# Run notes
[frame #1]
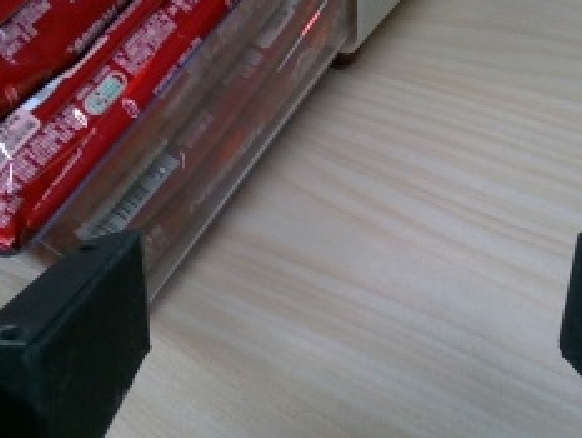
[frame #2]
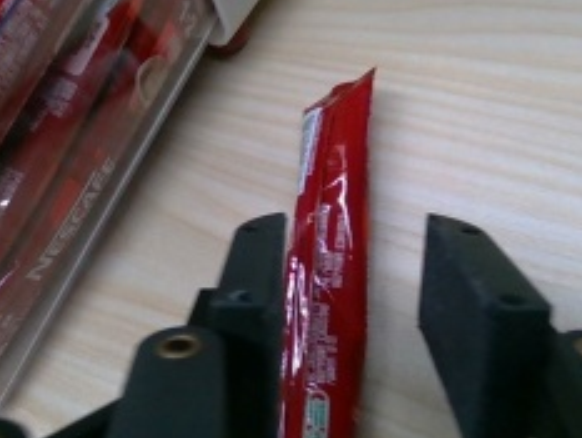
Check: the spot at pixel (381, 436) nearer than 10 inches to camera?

Yes.

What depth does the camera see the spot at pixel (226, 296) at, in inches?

3.0 inches.

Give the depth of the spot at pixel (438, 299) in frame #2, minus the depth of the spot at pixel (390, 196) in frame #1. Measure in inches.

-3.8 inches.

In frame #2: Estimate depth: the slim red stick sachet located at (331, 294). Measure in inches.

5.2 inches.

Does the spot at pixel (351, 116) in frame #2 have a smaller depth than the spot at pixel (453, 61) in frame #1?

Yes.

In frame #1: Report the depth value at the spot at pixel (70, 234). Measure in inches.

5.2 inches.

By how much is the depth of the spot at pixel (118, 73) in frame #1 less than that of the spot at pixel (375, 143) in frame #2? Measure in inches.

0.9 inches.

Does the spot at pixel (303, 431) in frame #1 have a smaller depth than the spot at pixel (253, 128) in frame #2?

Yes.

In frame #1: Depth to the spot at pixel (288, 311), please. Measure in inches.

6.7 inches.

